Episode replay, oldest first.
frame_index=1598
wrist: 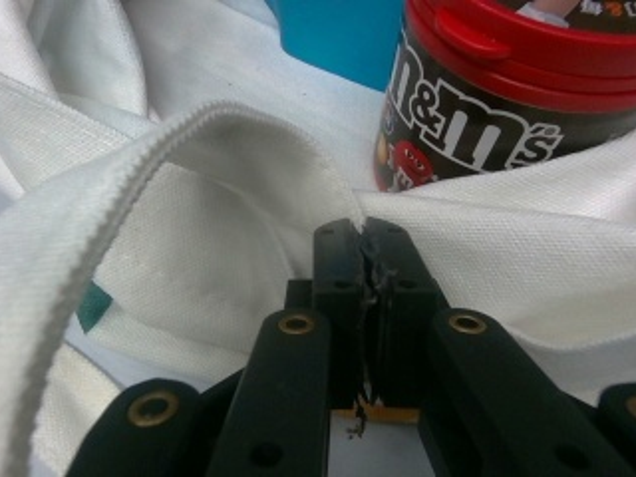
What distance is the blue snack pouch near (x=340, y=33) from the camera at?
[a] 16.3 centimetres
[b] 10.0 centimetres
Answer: [a] 16.3 centimetres
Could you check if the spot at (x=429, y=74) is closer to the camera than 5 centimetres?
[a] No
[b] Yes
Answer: [a] No
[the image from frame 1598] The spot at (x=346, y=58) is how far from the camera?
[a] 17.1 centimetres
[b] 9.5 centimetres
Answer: [a] 17.1 centimetres
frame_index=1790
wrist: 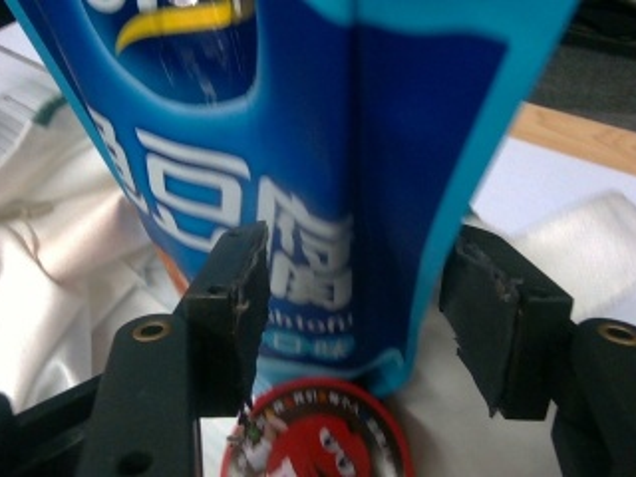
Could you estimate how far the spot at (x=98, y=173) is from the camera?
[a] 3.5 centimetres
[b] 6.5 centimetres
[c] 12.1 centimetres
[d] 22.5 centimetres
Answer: [d] 22.5 centimetres
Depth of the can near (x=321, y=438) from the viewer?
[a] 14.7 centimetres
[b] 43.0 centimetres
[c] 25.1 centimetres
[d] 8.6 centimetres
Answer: [a] 14.7 centimetres
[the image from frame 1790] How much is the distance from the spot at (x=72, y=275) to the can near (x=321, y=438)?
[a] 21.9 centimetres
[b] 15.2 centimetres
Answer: [b] 15.2 centimetres
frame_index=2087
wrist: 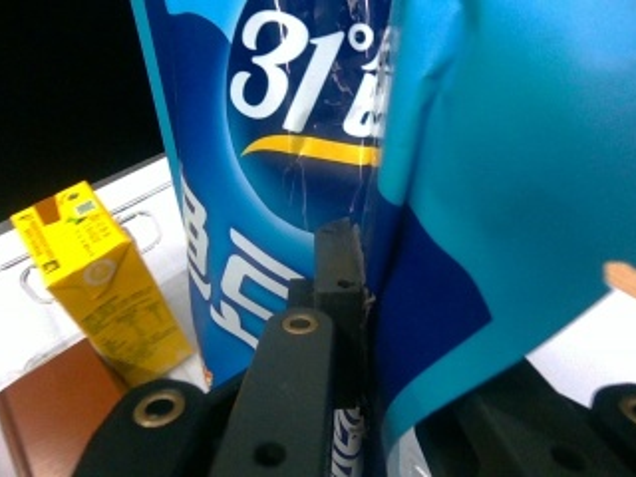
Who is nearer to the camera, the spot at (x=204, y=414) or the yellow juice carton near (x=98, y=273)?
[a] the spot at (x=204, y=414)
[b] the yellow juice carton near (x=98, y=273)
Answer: [a] the spot at (x=204, y=414)
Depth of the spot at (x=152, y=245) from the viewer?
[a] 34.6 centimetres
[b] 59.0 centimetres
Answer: [a] 34.6 centimetres
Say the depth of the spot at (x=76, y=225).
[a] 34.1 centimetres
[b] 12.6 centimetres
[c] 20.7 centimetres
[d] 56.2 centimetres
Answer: [c] 20.7 centimetres
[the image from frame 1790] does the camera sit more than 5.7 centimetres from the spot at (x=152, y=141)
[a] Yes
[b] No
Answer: [a] Yes
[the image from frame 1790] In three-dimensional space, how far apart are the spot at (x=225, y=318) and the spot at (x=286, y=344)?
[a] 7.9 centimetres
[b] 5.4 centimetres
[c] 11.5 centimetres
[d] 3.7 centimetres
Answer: [a] 7.9 centimetres
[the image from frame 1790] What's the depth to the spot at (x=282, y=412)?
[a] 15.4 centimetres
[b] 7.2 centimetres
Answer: [a] 15.4 centimetres
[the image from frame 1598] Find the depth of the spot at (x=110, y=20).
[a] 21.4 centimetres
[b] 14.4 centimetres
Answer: [b] 14.4 centimetres
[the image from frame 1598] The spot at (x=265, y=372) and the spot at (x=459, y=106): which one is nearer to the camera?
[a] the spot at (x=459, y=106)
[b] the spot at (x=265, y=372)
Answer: [b] the spot at (x=265, y=372)
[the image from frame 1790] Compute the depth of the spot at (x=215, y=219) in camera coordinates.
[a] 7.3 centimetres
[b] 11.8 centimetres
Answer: [b] 11.8 centimetres
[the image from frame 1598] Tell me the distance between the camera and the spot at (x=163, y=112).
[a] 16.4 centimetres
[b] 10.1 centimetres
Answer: [a] 16.4 centimetres
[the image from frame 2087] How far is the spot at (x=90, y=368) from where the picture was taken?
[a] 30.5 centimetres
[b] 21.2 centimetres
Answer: [b] 21.2 centimetres
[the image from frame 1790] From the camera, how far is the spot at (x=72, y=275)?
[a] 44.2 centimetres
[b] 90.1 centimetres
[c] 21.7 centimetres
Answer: [c] 21.7 centimetres
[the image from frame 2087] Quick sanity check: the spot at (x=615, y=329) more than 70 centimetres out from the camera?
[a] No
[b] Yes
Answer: [a] No
